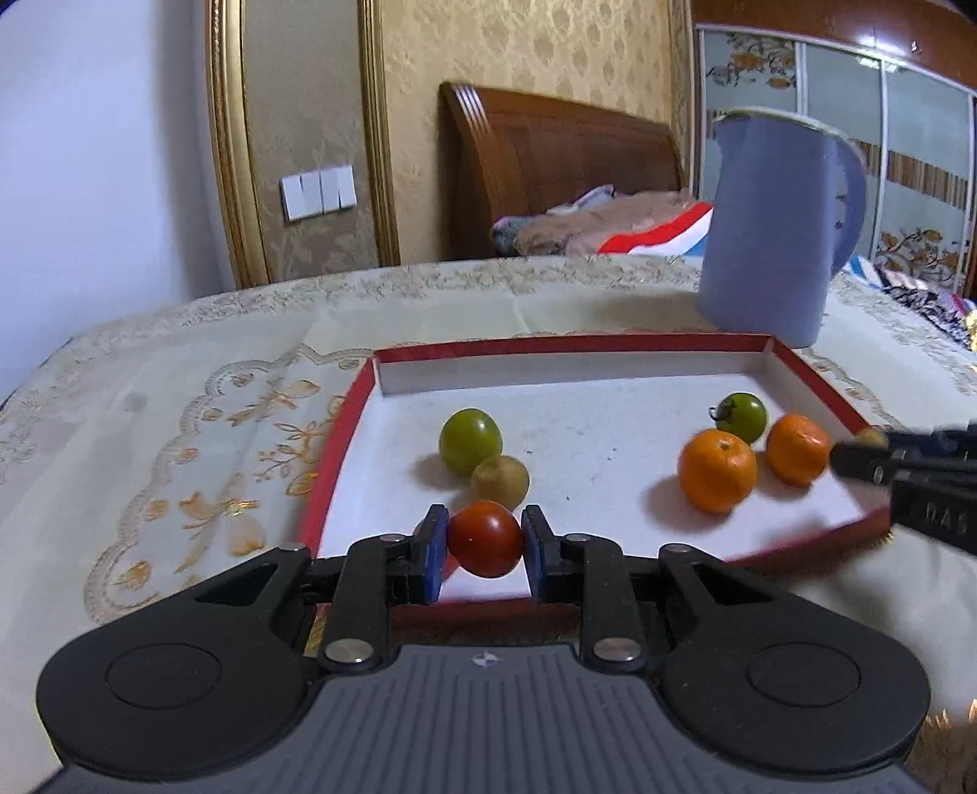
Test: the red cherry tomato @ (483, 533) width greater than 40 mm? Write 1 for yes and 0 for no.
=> 0
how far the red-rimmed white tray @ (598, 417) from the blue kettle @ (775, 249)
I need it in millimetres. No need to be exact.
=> 260 mm.
